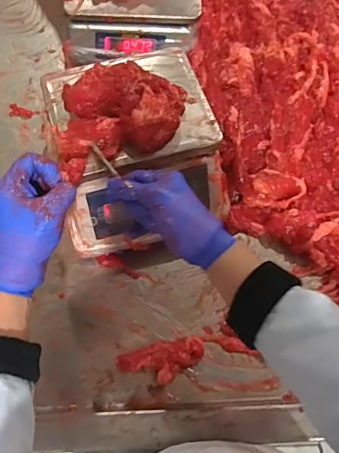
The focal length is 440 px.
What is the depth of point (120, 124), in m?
0.53
